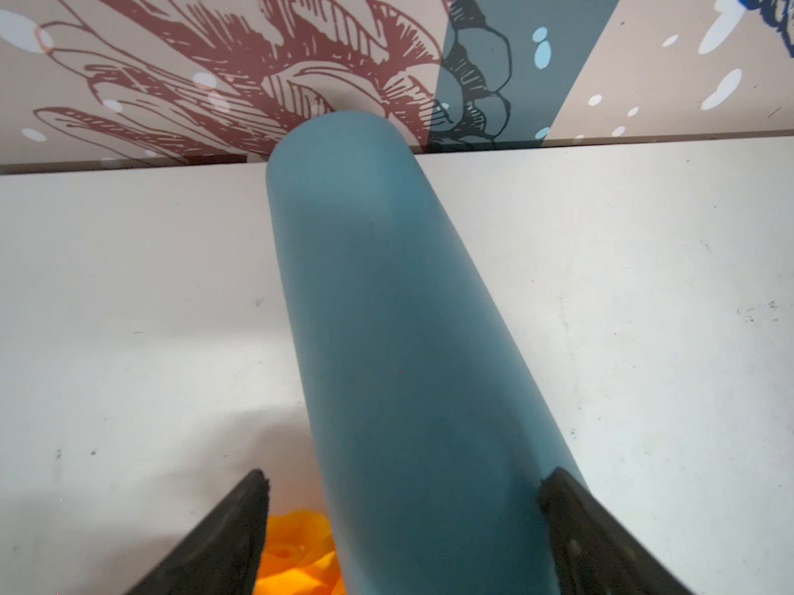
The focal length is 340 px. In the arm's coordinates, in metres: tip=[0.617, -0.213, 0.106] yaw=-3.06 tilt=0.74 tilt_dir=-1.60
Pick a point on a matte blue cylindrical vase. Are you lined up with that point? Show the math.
Matte blue cylindrical vase: pixel (420, 545)
Where the gripper would land, going straight down: (400, 488)
Offset right in the picture ≈ 0.004 m
Offset up in the picture ≈ -0.009 m
Picture right, in the arm's axes = (cos(yaw), sin(yaw)) = (cos(-3.06), sin(-3.06)) = (-0.997, -0.082)
Picture up, in the arm's axes = (-sin(yaw), cos(yaw)) = (0.082, -0.997)
Move = offset right * picture right + offset up * picture up = 0.004 * (-0.997, -0.082) + (-0.009) * (0.082, -0.997) = (-0.005, 0.009) m
New position = tip + move = (0.617, -0.213) + (-0.005, 0.009) = (0.612, -0.204) m
Length of the move = sqrt((-0.005)^2 + 0.009^2) = 0.010 m
Lined up (within 0.02 m)? 0.010 < 0.02, so yes
